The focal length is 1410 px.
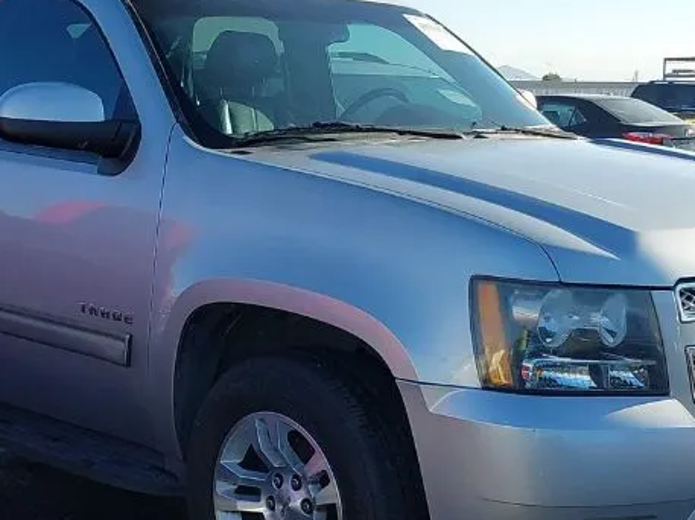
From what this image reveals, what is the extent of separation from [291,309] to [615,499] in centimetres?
98

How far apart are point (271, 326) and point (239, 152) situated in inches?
20.6

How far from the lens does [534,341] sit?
3.41 metres

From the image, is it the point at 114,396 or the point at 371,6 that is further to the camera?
the point at 371,6

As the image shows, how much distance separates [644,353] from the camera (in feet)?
11.2

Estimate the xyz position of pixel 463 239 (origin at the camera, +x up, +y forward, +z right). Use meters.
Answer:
(0.05, 3.47, 0.28)

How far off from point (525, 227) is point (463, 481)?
2.11ft

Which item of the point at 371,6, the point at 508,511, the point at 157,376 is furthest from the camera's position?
the point at 371,6

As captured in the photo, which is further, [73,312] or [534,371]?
[73,312]

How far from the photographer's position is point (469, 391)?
11.1ft

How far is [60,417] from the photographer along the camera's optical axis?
15.3 ft

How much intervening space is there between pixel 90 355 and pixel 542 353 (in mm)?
1608

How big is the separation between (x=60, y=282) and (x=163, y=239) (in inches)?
20.0

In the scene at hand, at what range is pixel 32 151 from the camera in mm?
4626

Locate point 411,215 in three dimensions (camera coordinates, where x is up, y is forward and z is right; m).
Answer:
(0.11, 3.57, 0.16)

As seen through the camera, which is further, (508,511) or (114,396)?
(114,396)

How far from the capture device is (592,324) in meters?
3.42

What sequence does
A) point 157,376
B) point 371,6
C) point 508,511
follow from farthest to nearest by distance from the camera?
point 371,6 → point 157,376 → point 508,511

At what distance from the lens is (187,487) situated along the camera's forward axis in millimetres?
4072

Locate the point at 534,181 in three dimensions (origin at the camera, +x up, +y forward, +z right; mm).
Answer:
(214, 3902, 513)

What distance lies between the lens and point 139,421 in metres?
4.34

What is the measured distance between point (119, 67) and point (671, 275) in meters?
1.95

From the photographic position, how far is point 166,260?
4.09m
